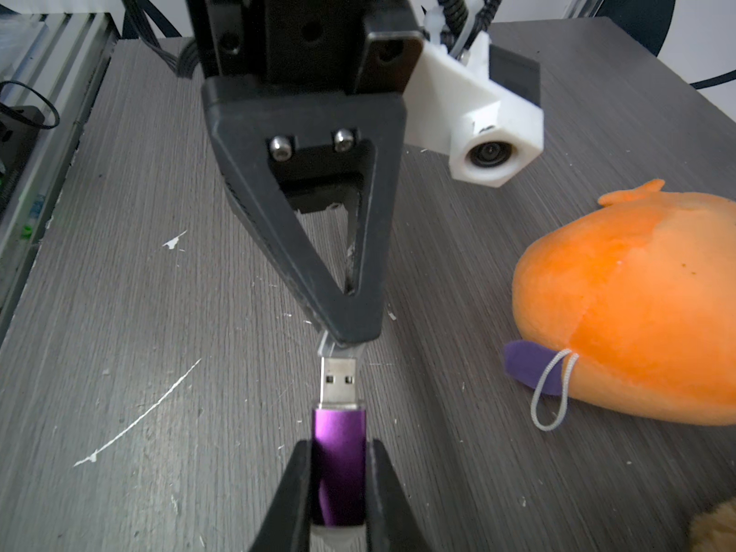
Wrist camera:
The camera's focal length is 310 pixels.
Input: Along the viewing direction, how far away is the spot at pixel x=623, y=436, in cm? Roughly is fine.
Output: Its depth is about 20cm.
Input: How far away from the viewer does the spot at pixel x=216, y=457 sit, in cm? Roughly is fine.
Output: Around 17cm.
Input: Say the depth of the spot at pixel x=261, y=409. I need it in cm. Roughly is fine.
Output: Approximately 18cm.
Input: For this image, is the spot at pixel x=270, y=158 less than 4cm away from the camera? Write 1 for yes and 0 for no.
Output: 0
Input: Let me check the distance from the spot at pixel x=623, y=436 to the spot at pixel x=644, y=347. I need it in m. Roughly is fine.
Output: Close to 0.09m.
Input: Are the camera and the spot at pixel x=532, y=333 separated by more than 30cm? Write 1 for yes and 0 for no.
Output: 0
